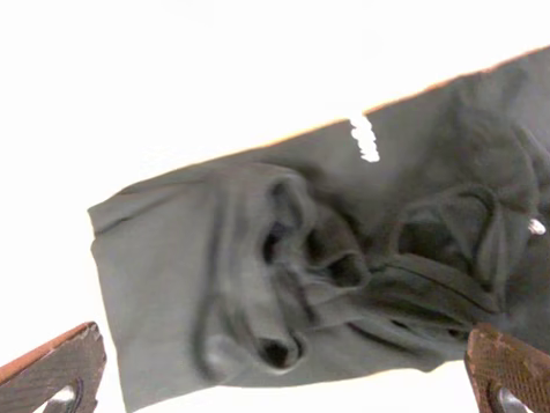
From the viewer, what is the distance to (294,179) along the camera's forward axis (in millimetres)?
261

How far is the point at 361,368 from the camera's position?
11.65 inches

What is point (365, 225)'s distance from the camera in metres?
0.28

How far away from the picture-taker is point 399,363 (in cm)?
29.9

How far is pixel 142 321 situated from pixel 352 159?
0.646 feet

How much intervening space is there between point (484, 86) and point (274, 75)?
0.561 feet

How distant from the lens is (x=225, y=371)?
28.4cm

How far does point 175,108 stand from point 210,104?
0.03 meters

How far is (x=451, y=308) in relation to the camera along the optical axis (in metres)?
0.27

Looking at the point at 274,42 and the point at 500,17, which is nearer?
the point at 274,42

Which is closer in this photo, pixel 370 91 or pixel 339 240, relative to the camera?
pixel 339 240

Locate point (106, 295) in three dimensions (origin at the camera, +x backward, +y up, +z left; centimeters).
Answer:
(-27.3, -6.4, 12.1)

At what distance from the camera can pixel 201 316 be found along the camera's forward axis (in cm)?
28.1

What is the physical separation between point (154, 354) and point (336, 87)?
0.24 m

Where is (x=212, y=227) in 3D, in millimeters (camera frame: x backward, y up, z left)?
(-279, -15, 46)

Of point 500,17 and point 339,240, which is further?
point 500,17

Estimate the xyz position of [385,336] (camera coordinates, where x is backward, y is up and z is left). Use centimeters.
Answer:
(-28.5, -10.0, -8.5)

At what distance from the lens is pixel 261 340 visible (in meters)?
0.27

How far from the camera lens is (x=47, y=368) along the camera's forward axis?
2.95 inches

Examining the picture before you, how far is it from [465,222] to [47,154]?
1.000 feet

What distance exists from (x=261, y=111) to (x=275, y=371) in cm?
18.9
